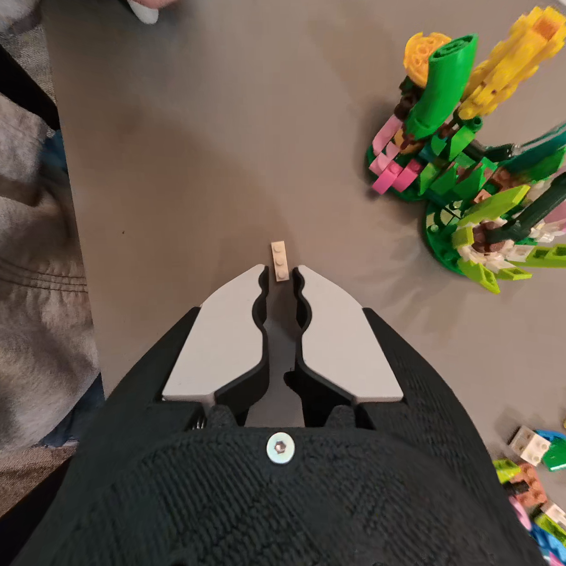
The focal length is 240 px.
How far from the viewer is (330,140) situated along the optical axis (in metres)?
0.147

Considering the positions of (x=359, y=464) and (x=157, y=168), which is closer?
(x=359, y=464)

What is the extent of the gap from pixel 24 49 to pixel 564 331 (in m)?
1.487

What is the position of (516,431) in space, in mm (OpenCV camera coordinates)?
(141, 90, 144)

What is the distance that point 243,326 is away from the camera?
8.6 centimetres

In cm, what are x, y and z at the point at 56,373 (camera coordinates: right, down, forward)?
(-19.5, 7.8, 20.5)

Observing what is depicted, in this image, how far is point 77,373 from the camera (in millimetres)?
226

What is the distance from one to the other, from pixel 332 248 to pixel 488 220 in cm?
8.0

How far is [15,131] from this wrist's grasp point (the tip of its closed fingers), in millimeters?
239

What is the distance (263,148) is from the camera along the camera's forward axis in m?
0.148

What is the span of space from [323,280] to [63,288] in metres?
0.241

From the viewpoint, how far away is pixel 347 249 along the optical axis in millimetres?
147

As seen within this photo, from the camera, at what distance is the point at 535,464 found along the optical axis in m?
0.133

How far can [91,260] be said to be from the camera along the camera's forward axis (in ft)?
0.501

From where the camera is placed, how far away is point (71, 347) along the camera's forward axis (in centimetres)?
22.1

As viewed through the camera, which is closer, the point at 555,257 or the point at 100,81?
the point at 555,257

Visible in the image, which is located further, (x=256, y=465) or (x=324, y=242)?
(x=324, y=242)

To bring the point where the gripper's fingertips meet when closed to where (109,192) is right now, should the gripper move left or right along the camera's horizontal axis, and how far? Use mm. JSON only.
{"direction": "left", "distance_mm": 110}

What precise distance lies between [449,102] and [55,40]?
9.30 inches

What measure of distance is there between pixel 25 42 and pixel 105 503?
1.428m

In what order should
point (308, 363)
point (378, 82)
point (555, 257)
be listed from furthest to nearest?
point (378, 82)
point (555, 257)
point (308, 363)

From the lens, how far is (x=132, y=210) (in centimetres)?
15.2

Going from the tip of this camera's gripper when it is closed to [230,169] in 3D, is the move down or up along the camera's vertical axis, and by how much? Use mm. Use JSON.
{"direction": "up", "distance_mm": 63}

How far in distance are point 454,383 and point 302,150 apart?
0.172 metres

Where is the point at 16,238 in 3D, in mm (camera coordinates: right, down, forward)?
(-196, -33, 175)

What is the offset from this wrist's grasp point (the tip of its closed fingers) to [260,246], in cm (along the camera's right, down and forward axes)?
(-1.3, -1.5, 0.5)

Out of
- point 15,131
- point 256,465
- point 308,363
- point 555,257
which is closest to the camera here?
point 256,465
